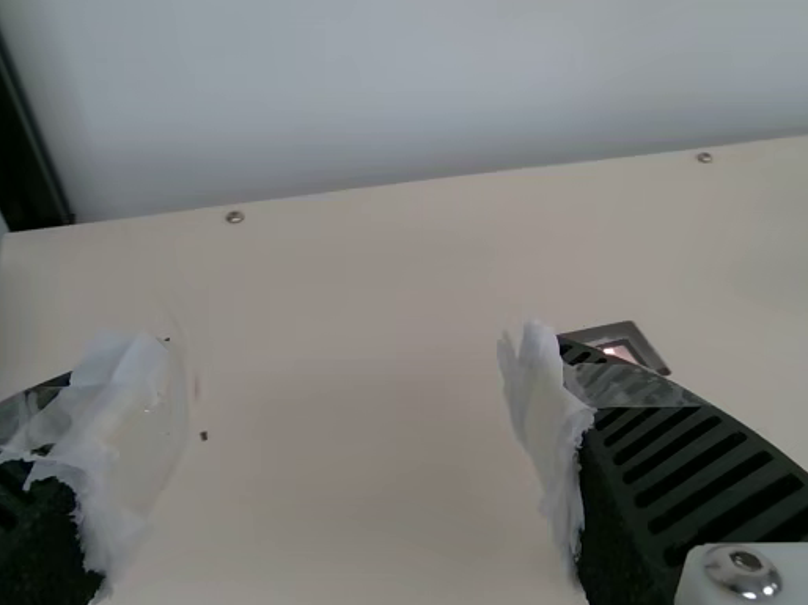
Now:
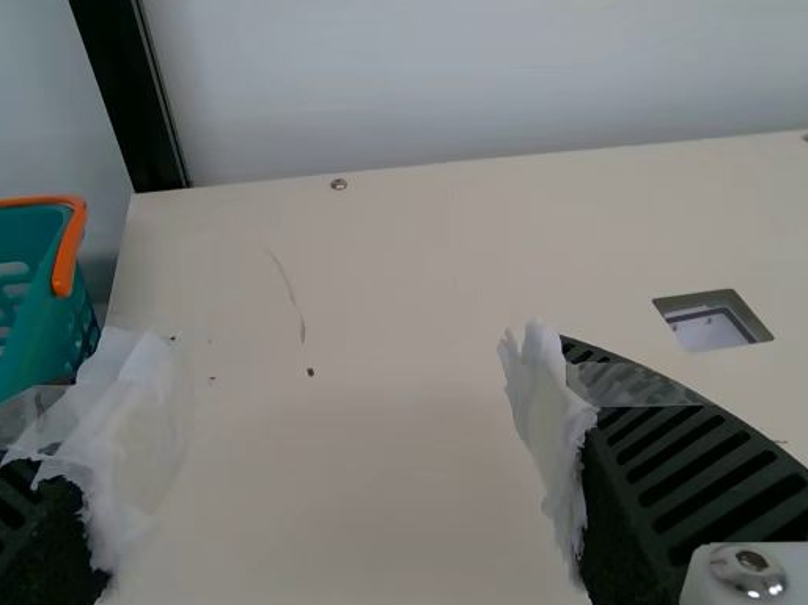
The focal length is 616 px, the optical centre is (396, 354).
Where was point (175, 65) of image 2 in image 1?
[45, 91]
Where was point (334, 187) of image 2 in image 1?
[229, 220]
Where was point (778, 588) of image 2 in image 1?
on the gripper
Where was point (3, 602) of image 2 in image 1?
on the gripper
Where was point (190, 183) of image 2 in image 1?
[72, 218]
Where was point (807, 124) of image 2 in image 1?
[695, 145]
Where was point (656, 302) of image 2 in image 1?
[559, 336]
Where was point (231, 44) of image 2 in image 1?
[108, 69]
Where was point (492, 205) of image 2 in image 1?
[395, 235]
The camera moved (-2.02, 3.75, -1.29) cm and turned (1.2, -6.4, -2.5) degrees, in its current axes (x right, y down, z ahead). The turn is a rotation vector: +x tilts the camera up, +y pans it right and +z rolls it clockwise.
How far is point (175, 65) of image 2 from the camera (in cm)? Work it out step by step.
In image 1: (45, 91)
Lens distortion: small
With the camera's turn undone = (45, 91) rotated by (-1.2, 6.4, 2.5) degrees = (144, 107)
Shift in y = 107 - 65 = 42 px
Pixels from centre = 107 - 354 = -247 px
Depth = (focal length * move down - pixels from centre * move ahead) / shift = (616 * 3.75 - (-247) * (-1.29)) / 42 = (2310 - 318.63) / 42 = 1991.37 / 42 = 47.4 cm
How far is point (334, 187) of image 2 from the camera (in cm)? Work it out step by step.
In image 1: (229, 220)
Lens distortion: small
With the camera's turn undone = (229, 220) rotated by (-1.2, 6.4, 2.5) degrees = (307, 231)
Shift in y = 231 - 187 = 44 px
Pixels from centre = 231 - 354 = -123 px
Depth = (focal length * move down - pixels from centre * move ahead) / shift = (616 * 3.75 - (-123) * (-1.29)) / 44 = (2310 - 158.67) / 44 = 2151.33 / 44 = 48.9 cm
